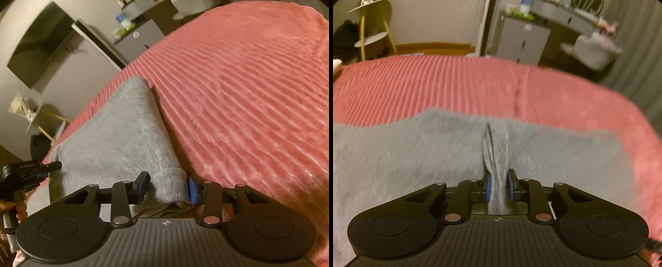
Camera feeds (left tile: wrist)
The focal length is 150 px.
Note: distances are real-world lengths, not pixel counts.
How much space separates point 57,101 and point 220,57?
2.24m

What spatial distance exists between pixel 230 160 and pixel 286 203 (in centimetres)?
7.8

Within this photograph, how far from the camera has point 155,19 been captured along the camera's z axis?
1190 mm

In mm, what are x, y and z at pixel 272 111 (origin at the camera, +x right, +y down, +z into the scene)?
(126, -33, 153)

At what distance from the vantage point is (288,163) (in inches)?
4.54

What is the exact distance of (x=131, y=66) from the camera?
1.600 feet

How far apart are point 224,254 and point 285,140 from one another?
0.14 m

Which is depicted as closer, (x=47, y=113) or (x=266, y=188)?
(x=266, y=188)

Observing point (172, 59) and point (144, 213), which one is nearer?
point (144, 213)

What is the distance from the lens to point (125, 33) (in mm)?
1246

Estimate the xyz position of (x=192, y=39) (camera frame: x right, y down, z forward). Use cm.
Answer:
(6.9, -28.7, 36.7)

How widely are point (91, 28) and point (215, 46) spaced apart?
1.75 m

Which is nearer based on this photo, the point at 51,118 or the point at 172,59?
the point at 172,59

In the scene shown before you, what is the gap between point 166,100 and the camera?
0.888 feet

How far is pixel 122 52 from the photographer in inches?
51.01

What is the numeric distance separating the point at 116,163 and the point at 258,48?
30.6 cm

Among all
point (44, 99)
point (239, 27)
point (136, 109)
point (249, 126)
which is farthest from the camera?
point (44, 99)

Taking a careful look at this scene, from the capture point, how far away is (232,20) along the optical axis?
0.31 metres

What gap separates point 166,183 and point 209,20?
53.3cm

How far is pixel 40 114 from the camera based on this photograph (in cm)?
159.7

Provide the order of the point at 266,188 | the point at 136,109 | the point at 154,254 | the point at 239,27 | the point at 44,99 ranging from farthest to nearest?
1. the point at 44,99
2. the point at 239,27
3. the point at 136,109
4. the point at 266,188
5. the point at 154,254

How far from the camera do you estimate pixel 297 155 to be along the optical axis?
11.3cm

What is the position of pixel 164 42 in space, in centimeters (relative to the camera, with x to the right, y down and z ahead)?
(-1.5, -34.4, 46.5)
